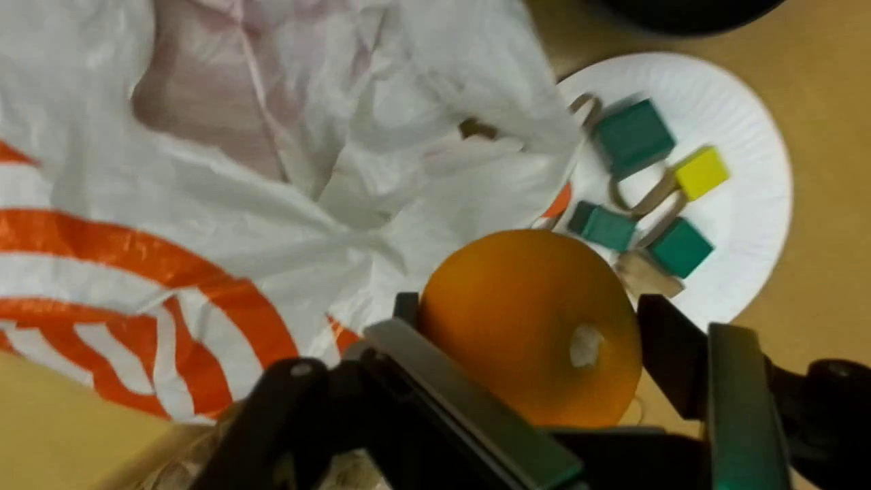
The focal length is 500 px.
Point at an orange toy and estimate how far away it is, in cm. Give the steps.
Pixel: (520, 327)
Edges: (455, 253), (634, 394)
Apparent span = √((634 − 455)² + (394 − 253)²) = 228 px
Real span ≈ 7.1 cm
Depth = focal length × real span / apparent span = 500 × 7.1 / 228 = 15.6 cm
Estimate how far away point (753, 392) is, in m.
0.098
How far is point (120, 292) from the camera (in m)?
0.277
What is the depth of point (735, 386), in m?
0.100
